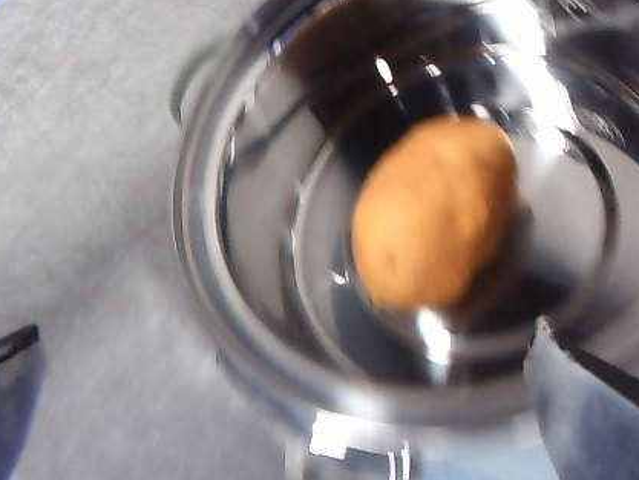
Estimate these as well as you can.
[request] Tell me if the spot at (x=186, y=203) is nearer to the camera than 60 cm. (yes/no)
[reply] yes
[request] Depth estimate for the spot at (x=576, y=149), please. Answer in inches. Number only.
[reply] 14.0
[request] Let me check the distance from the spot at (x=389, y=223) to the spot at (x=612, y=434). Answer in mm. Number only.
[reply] 193
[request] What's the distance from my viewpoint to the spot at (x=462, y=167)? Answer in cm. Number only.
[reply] 29.7
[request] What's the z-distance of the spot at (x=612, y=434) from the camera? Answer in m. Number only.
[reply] 0.108
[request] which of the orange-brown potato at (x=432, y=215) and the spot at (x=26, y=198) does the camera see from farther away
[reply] spot at (x=26, y=198)
